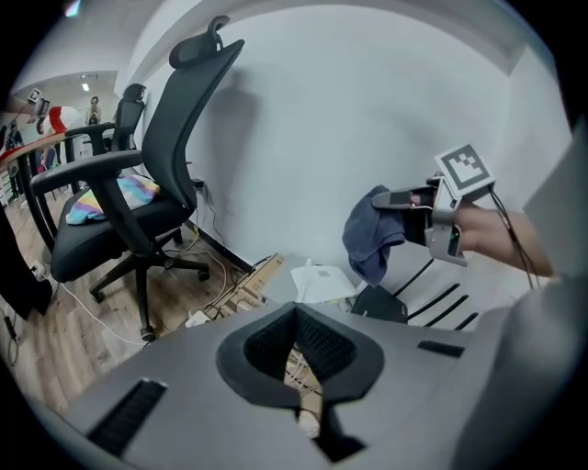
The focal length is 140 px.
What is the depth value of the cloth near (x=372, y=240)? ~9.0 inches
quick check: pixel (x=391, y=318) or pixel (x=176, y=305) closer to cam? Pixel (x=391, y=318)
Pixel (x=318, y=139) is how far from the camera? ~15.0 inches
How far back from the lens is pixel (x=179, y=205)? ~15.9 inches
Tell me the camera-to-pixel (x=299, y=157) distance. ~16.8 inches
